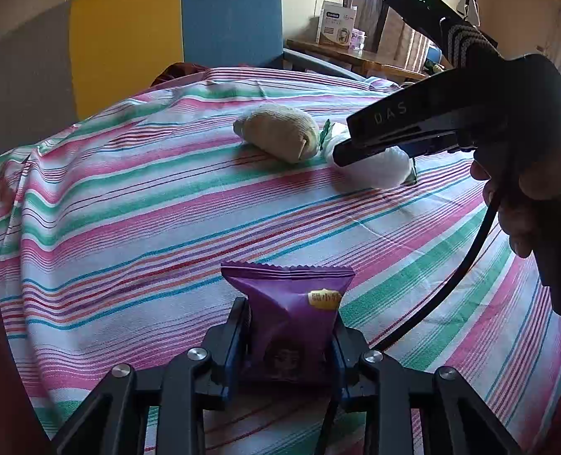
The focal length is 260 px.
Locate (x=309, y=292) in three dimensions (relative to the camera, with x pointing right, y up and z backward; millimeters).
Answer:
(10, -24, -91)

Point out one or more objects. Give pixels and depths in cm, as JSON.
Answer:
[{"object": "purple snack packet", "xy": [285, 297], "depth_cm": 8.9}, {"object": "striped tablecloth", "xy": [160, 206], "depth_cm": 16.9}]

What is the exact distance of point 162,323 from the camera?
11.0cm

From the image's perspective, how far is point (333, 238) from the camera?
0.548 feet

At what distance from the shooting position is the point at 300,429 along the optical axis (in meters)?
0.082

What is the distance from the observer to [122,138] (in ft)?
0.725

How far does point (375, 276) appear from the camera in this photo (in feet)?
0.484

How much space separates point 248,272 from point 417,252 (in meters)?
0.131

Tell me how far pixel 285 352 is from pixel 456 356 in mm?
107

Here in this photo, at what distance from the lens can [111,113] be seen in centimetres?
25.6

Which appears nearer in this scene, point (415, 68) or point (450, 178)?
point (450, 178)

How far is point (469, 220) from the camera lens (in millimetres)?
204

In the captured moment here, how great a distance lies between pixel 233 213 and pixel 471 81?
0.159m

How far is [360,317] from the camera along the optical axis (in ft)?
0.414

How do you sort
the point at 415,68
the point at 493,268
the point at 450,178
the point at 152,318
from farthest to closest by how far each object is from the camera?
the point at 415,68 > the point at 450,178 > the point at 493,268 > the point at 152,318

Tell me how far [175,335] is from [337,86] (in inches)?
20.37

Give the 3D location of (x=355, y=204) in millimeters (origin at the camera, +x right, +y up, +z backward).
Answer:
(59, 19, -196)

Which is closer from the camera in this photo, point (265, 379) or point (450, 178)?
point (265, 379)
